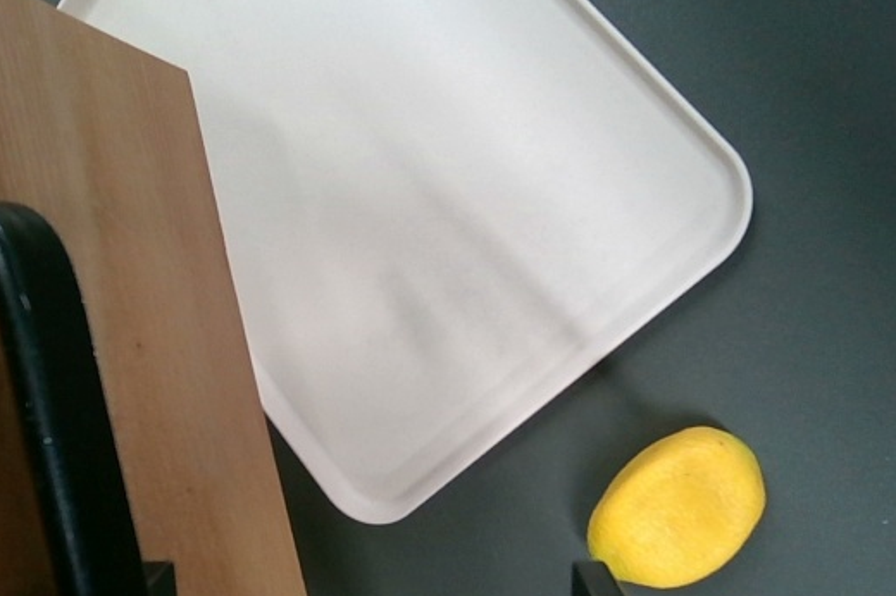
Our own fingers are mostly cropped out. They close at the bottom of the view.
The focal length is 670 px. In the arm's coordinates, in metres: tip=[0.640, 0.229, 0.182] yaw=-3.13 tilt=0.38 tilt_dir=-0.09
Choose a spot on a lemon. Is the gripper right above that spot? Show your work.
Lemon: pixel (681, 509)
Going straight down, the gripper lands at: (536, 414)
Error right in the image: about 0.070 m
Error up in the image: about -0.032 m
Image right, in the arm's axes = (cos(yaw), sin(yaw)) = (cos(-3.13), sin(-3.13)) = (-1.000, -0.012)
Image up, in the arm's axes = (-sin(yaw), cos(yaw)) = (0.012, -1.000)
Move = error right * image right + error up * image up = 0.070 * (-1.000, -0.012) + (-0.032) * (0.012, -1.000) = (-0.070, 0.031) m
New position = tip + move = (0.640, 0.229) + (-0.070, 0.031) = (0.570, 0.260) m
Distance to move = sqrt((-0.070)^2 + 0.031^2) = 0.077 m
Lined up (within 0.02 m)? 0.077 >= 0.02, so no
